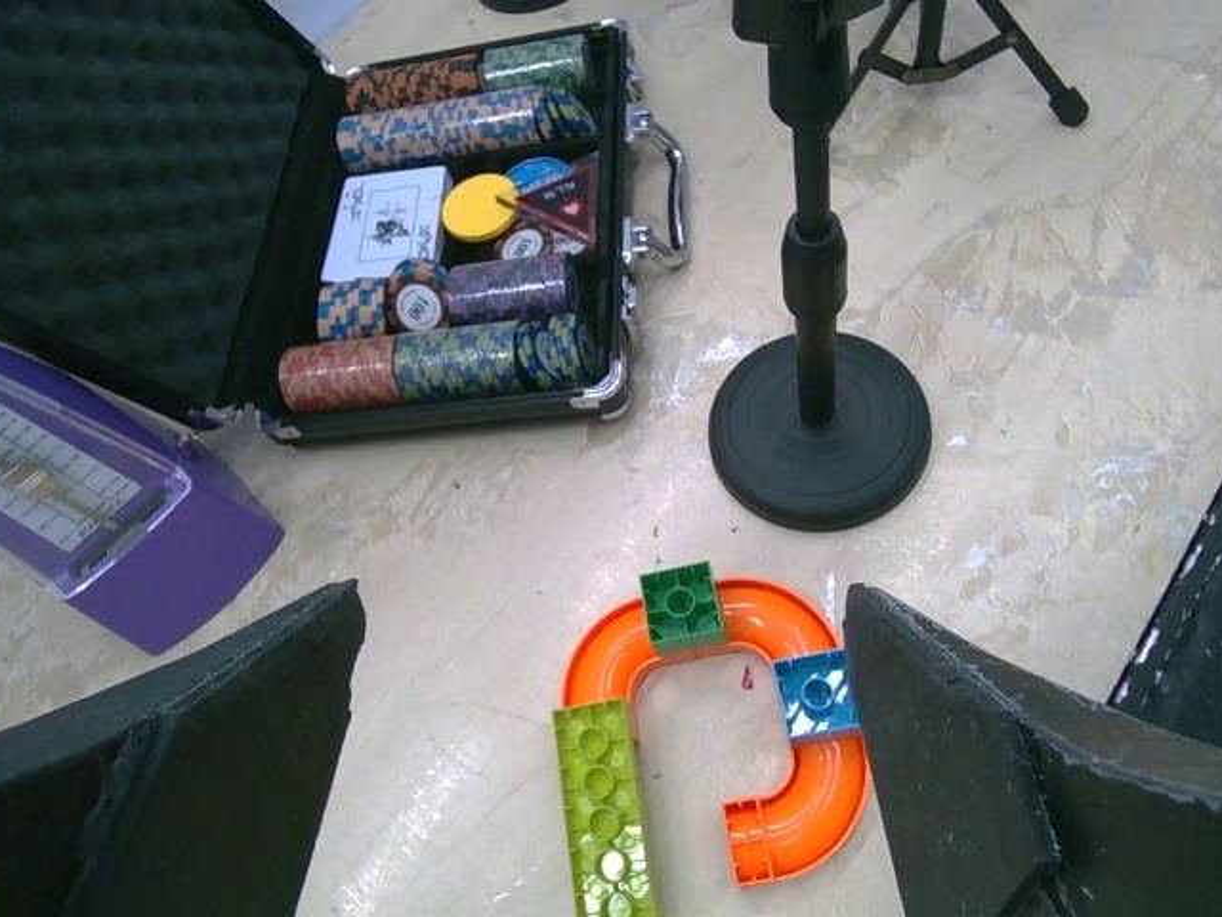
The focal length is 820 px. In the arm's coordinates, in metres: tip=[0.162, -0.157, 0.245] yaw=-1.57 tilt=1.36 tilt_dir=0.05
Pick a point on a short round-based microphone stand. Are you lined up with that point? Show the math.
Short round-based microphone stand: pixel (821, 421)
Where the gripper would land, going straight down: (734, 786)
Offset right in the picture ≈ 0.053 m
Offset up in the picture ≈ 0.164 m
Picture right, in the arm's axes = (cos(yaw), sin(yaw)) = (cos(-1.57), sin(-1.57)) = (0.001, -1.000)
Picture up, in the arm's axes = (-sin(yaw), cos(yaw)) = (1.000, 0.001)
Move = offset right × picture right + offset up × picture up = 0.053 × (0.001, -1.000) + 0.164 × (1.000, 0.001) = (0.164, -0.053) m
New position = tip + move = (0.162, -0.157) + (0.164, -0.053) = (0.326, -0.210) m
Distance to move = √(0.164² + (-0.053)²) = 0.172 m
Lined up (within 0.02 m)? 0.172 ≥ 0.02, so no
